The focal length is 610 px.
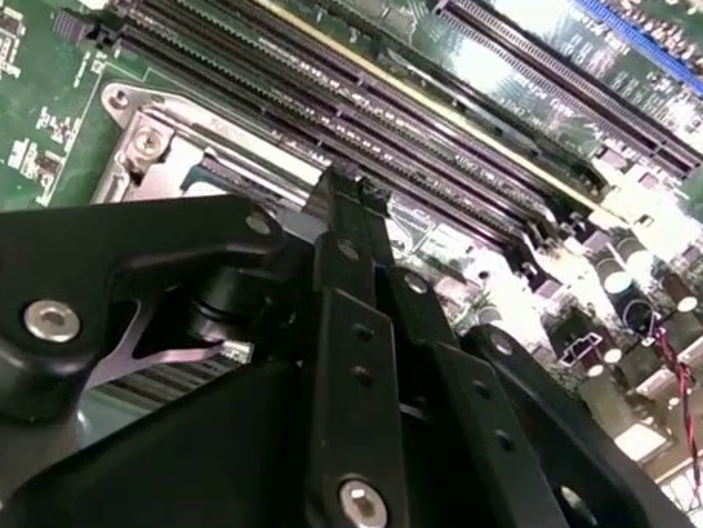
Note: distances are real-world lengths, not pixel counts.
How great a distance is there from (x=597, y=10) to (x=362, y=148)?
6.8 cm

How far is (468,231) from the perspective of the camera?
0.627ft

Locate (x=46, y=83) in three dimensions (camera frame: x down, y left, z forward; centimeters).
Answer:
(-4.9, 8.3, 15.9)

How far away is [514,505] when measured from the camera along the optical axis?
0.07 metres

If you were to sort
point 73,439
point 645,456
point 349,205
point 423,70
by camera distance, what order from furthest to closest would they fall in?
point 645,456
point 423,70
point 349,205
point 73,439

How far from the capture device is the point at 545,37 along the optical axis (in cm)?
16.2

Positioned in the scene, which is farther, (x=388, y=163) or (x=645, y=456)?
(x=645, y=456)

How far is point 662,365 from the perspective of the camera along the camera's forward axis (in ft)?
0.70

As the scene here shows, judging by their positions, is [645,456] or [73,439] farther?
[645,456]

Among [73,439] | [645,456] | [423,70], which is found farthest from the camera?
[645,456]

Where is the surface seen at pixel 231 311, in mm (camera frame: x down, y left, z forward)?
(8, 21, 106)

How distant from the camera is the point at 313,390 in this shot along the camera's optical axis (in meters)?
0.08

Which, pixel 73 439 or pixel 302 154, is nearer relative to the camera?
pixel 73 439

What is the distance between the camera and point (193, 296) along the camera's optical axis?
0.10 meters

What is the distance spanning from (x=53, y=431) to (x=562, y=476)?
77mm

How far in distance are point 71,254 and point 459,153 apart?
122mm

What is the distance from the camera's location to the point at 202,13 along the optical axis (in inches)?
5.90

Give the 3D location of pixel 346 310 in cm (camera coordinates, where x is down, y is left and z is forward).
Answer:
(0.7, 0.1, 9.5)

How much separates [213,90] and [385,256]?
6.8 centimetres

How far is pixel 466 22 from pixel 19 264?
0.12m

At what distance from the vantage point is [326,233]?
0.12 m

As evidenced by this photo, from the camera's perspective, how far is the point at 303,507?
0.06m

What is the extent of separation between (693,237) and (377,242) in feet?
0.41
